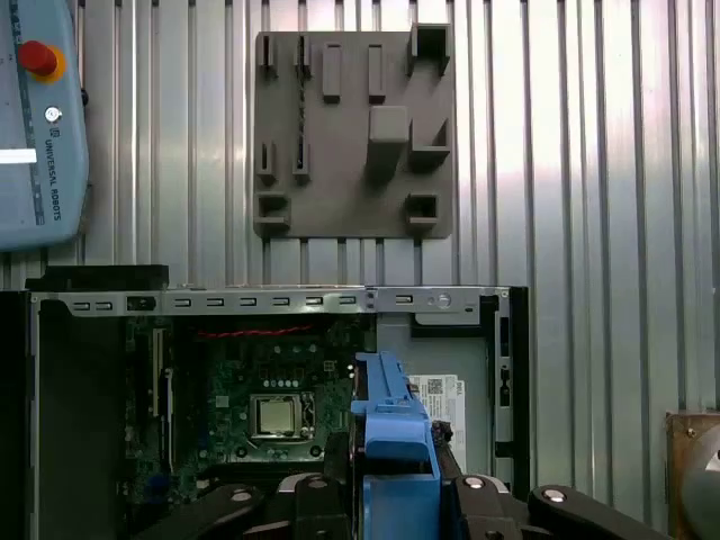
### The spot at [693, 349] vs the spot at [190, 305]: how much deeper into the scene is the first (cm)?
16.9 centimeters

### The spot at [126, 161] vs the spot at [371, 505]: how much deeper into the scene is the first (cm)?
35.3 centimeters

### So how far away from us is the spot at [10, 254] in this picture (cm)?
46.8 centimeters

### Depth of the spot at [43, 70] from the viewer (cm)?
41.8 centimeters

